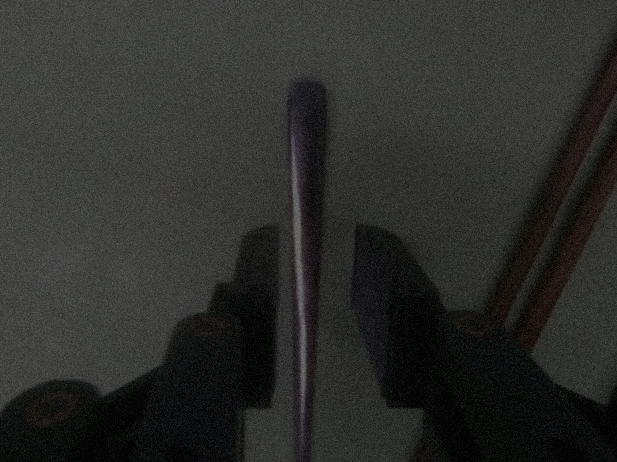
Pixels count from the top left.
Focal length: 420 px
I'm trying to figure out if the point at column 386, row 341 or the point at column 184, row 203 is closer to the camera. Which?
point at column 386, row 341

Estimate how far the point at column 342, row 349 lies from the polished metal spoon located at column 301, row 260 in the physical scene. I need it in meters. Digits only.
0.033

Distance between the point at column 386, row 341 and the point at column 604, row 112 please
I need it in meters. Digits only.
0.074

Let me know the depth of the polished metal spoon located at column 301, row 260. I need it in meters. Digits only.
0.110

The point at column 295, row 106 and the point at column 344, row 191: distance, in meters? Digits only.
0.026

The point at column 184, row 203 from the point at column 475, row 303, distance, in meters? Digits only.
0.086

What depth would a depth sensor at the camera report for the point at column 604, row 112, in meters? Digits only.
0.099

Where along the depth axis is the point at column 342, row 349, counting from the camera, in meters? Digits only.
0.126

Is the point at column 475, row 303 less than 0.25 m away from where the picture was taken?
Yep

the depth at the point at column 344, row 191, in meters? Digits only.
0.113

